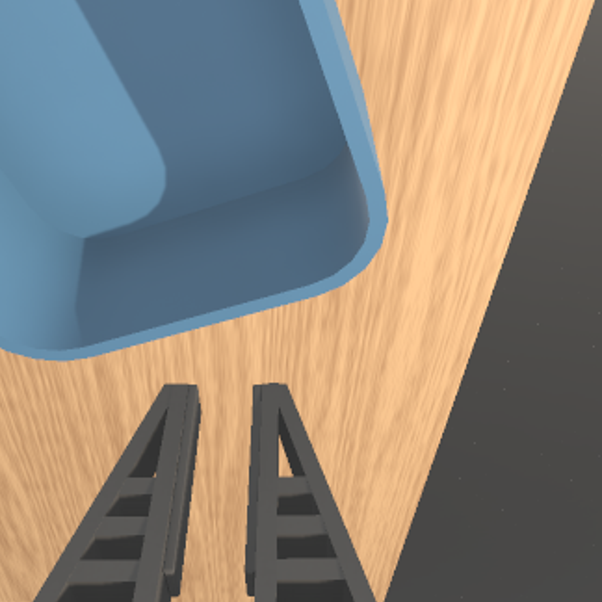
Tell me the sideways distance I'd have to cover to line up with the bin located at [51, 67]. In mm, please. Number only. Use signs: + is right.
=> -81
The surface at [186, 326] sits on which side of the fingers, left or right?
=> left
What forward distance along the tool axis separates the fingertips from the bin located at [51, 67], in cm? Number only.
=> 17.7
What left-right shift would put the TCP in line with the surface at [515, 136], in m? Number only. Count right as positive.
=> 0.108
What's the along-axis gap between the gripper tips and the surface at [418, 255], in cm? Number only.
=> 18.0
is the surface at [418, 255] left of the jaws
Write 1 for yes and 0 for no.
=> 0
